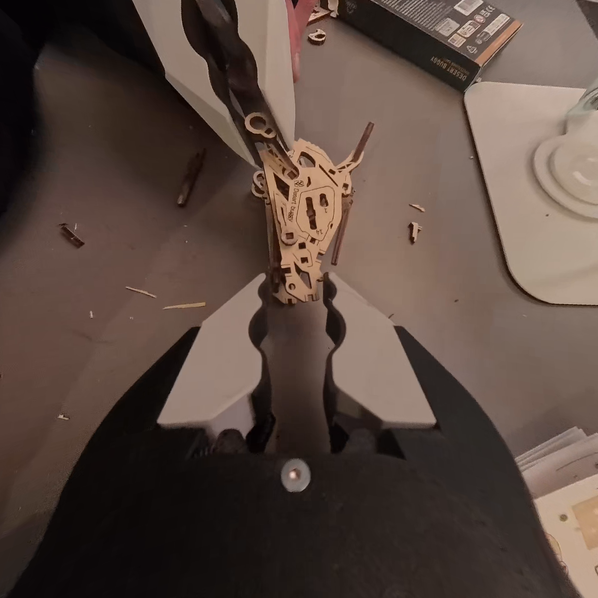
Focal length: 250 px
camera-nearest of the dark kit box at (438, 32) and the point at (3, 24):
point at (3, 24)
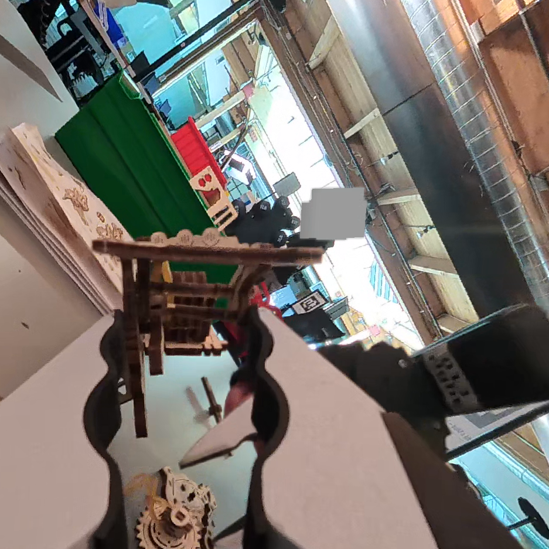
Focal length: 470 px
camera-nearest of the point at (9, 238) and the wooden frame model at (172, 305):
wooden frame model at (172, 305)
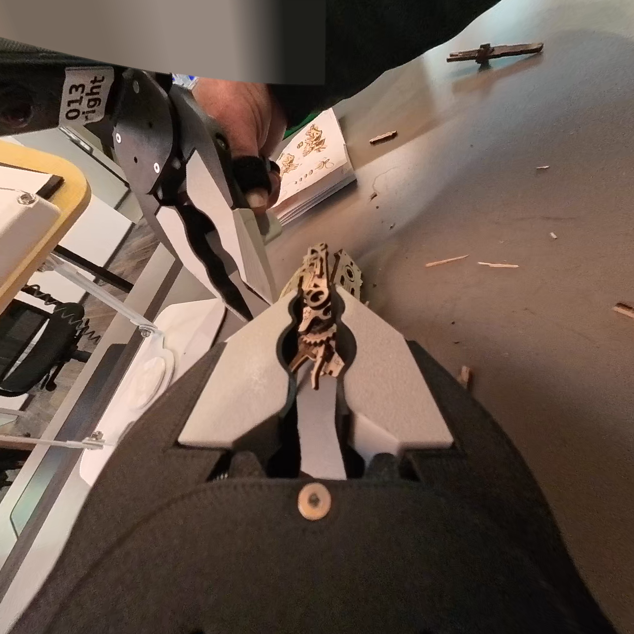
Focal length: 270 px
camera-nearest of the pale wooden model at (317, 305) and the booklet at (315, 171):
pale wooden model
